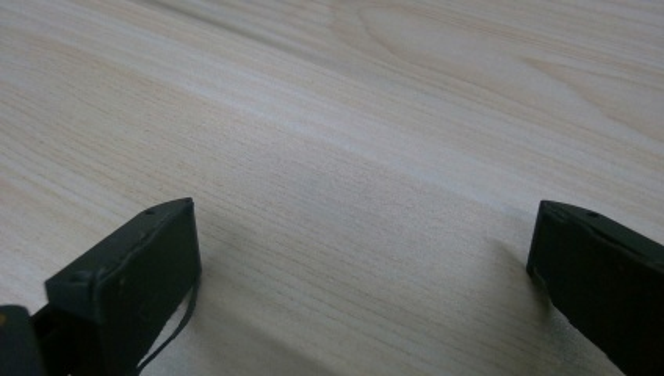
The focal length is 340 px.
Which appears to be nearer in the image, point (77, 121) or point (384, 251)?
point (384, 251)

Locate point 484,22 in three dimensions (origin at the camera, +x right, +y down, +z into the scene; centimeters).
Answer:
(6.6, -7.1, 14.5)

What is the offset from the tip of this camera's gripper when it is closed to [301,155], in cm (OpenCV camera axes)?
(-1.9, -1.7, 0.2)

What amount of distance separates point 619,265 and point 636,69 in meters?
0.12

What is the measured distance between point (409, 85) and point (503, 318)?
8.5 cm

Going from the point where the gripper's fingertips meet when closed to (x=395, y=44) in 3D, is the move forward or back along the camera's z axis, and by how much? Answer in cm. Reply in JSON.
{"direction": "forward", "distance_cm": 2.7}

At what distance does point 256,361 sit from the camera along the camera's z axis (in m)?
0.09

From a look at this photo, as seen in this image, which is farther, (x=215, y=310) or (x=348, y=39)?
(x=348, y=39)

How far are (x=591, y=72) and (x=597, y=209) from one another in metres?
0.06

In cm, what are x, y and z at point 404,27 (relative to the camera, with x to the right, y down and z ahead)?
(3.1, -6.8, 14.4)

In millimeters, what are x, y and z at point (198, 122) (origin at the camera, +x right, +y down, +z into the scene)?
(-48, -23, 121)

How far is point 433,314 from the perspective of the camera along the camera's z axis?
0.301ft

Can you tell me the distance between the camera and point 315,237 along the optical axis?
0.10 m

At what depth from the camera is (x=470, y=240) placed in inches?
3.98

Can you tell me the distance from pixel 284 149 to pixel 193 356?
0.07m

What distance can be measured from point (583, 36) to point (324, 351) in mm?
159

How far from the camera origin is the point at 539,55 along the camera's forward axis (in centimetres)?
13.6

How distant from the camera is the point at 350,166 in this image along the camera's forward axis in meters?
0.11

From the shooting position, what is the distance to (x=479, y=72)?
132 mm

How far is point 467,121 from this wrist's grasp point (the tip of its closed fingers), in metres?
0.05

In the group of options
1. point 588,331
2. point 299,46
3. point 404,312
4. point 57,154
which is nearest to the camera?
point 588,331

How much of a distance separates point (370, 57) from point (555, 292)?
0.10m

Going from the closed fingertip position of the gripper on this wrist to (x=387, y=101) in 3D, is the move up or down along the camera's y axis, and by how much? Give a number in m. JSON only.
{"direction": "up", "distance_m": 0.038}

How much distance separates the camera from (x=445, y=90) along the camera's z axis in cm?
12.8

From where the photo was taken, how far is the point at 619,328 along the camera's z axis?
61 millimetres

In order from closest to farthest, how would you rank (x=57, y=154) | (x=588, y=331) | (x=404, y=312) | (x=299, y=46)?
(x=588, y=331) → (x=404, y=312) → (x=57, y=154) → (x=299, y=46)
